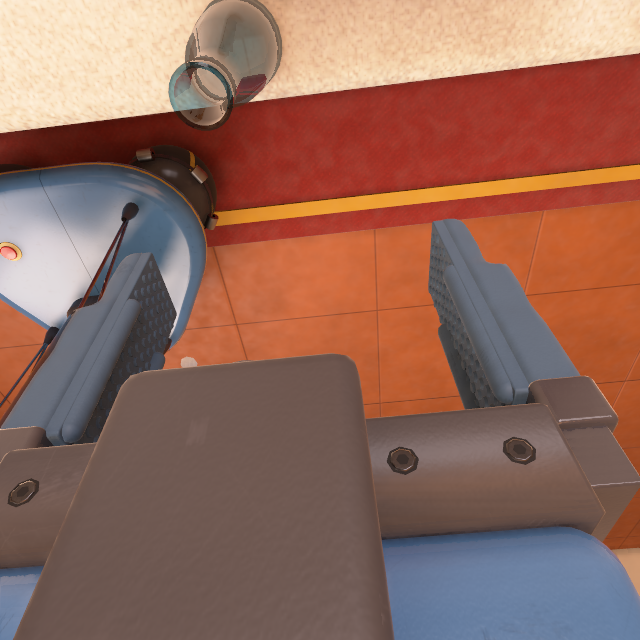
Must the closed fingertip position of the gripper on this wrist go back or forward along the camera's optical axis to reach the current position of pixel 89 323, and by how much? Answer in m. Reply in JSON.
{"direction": "back", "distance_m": 0.037}

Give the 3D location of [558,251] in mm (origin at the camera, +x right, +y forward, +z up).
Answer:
(727, 1335, 209)

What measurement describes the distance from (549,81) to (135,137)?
0.993 meters

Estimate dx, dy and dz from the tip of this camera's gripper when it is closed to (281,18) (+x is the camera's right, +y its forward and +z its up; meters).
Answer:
(-0.020, 0.167, 0.205)

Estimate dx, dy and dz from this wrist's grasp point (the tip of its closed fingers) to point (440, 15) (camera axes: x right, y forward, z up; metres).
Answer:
(0.098, 0.169, 0.208)

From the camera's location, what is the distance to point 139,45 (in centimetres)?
33.3

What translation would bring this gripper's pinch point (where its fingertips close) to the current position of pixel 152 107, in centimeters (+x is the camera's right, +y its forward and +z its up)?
(-13.1, 20.8, 15.9)

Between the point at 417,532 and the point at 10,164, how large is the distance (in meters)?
1.296

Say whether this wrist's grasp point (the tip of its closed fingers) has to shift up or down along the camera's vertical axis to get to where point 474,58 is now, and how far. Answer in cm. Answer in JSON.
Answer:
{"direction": "up", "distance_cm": 18.8}

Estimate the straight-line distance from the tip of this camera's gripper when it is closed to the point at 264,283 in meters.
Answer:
1.239

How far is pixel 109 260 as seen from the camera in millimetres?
1003

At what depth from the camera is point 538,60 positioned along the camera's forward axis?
13.86 inches

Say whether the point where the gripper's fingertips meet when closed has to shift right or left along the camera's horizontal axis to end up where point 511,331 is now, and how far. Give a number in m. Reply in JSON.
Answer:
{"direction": "right", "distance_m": 0.052}

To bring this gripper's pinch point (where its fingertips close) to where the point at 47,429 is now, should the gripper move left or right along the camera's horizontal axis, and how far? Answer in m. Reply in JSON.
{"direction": "left", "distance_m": 0.050}

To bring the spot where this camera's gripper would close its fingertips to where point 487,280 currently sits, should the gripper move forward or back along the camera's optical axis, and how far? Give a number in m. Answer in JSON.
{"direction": "back", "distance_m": 0.041}

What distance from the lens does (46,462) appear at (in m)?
0.075

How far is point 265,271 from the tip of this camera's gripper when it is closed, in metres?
1.214

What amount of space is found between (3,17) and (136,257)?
1.028ft

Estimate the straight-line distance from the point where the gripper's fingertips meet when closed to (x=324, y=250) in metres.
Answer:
1.170

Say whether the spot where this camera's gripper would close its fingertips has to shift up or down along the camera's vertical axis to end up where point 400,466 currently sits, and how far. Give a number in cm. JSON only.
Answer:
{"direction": "down", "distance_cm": 4.0}
